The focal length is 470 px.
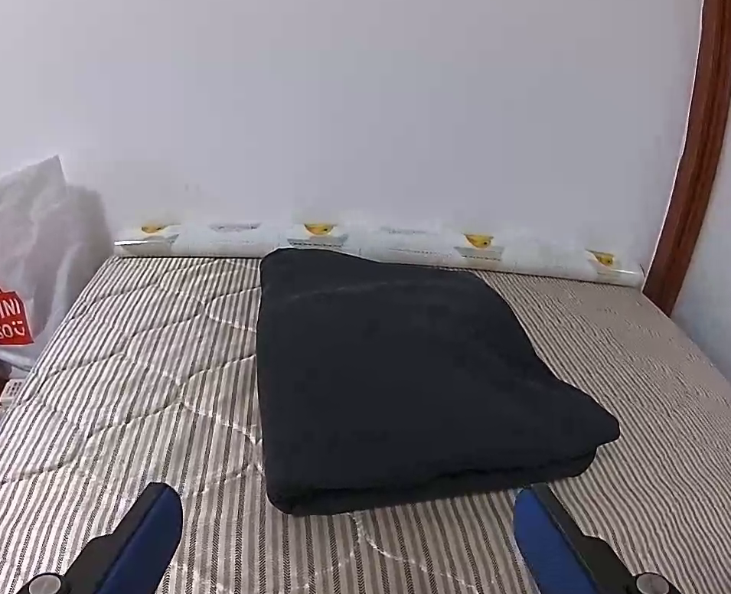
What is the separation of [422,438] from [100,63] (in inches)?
25.43

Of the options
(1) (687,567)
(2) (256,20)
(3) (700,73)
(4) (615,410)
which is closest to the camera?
(1) (687,567)

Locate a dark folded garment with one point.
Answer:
[402, 381]

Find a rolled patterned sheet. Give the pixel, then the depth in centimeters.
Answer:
(379, 239), 68.0 centimeters

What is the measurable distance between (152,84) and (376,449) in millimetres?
578

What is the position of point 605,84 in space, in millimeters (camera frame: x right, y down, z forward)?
(397, -365, 657)

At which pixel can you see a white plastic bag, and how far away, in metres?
[27, 259], 0.529 metres

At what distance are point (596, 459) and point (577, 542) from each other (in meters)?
0.355

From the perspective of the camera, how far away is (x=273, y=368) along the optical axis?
0.362 metres

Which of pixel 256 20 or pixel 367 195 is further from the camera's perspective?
pixel 367 195

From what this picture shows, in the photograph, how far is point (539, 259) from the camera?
0.724 m

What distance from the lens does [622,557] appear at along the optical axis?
28.1 cm

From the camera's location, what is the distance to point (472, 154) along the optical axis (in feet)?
2.263

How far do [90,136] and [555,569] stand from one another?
2.411 feet

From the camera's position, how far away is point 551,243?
2.515ft

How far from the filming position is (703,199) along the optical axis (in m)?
0.721

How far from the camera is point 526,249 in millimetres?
734

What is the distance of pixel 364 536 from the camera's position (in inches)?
11.37

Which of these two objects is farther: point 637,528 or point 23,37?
point 23,37

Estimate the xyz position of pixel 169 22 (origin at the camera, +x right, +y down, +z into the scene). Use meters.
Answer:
(-0.262, -0.391, 0.535)
